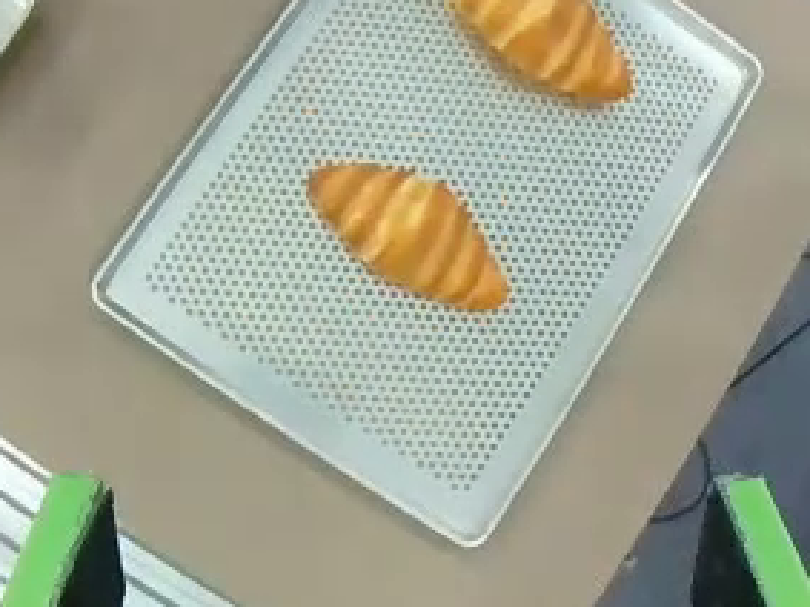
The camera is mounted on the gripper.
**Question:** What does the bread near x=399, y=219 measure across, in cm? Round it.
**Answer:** 7 cm

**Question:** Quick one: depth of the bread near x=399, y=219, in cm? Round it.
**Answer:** 64 cm

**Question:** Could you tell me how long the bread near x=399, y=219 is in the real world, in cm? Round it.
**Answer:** 13 cm

